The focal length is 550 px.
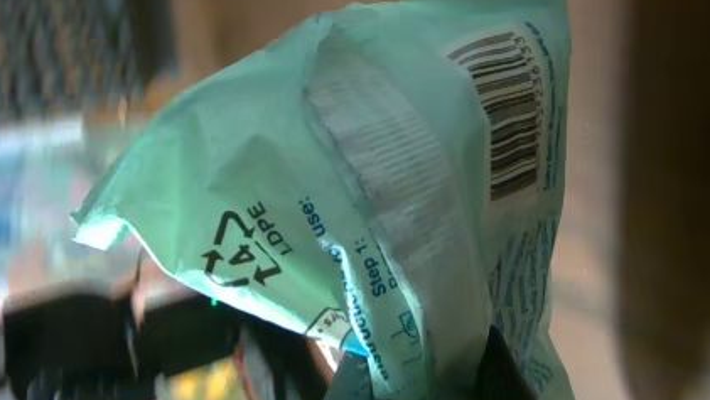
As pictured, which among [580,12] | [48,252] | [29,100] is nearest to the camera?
[580,12]

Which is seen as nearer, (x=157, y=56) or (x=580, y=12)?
(x=580, y=12)

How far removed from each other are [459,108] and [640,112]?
0.047 m

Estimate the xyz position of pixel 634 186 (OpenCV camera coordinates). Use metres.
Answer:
(0.057, -0.003, 0.105)

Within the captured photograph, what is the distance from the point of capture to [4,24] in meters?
0.479

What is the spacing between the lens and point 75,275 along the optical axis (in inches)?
39.83

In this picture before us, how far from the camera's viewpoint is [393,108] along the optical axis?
0.244 ft

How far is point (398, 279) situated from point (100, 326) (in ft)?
1.268

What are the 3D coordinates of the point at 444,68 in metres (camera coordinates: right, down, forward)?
(0.013, -0.019, 0.078)

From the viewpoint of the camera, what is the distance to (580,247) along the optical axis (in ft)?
0.403

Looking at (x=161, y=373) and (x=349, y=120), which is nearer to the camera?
(x=349, y=120)

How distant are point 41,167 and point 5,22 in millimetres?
489

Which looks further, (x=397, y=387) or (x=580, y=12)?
(x=580, y=12)

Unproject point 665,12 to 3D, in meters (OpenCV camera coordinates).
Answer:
(0.055, -0.033, 0.090)

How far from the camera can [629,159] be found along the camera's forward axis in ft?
0.344

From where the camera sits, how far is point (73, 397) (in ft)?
1.216

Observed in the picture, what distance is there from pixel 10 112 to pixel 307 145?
0.550 metres

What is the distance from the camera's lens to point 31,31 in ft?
1.614

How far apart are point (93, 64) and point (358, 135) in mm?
536

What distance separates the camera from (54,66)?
0.518 meters

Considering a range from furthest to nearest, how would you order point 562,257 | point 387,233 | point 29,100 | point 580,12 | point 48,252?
point 48,252
point 29,100
point 562,257
point 580,12
point 387,233

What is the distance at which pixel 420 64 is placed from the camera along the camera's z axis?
0.255 feet

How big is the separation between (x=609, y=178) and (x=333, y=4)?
5.48 inches
